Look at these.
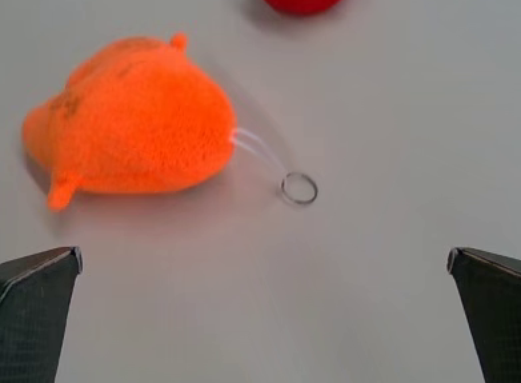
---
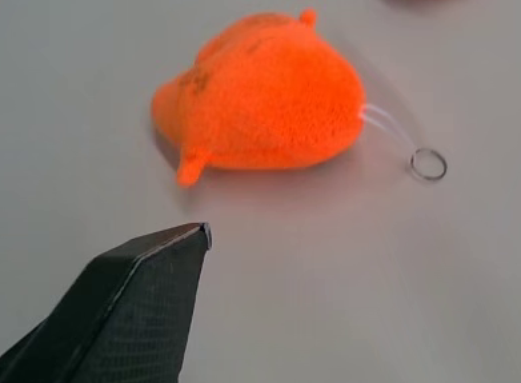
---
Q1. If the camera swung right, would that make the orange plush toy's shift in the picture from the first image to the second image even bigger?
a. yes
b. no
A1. b.

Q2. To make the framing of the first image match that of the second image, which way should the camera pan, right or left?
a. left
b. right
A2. a.

